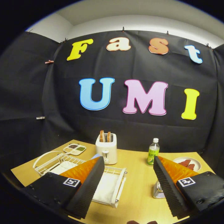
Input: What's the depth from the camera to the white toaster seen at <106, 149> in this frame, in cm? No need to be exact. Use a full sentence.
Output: Measured from the camera, the white toaster seen at <106, 149> is 51cm away.
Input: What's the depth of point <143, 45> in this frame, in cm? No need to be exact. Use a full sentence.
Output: Measured from the camera, point <143, 45> is 71cm away.
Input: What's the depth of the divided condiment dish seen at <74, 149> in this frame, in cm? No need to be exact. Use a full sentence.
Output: Measured from the camera, the divided condiment dish seen at <74, 149> is 68cm away.
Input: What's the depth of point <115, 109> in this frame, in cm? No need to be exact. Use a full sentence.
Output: Measured from the camera, point <115, 109> is 80cm away.
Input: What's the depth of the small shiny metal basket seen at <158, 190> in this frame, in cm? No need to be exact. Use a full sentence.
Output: Measured from the camera, the small shiny metal basket seen at <158, 190> is 25cm away.
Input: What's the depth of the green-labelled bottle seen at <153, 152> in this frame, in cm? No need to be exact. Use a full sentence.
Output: Measured from the camera, the green-labelled bottle seen at <153, 152> is 48cm away.
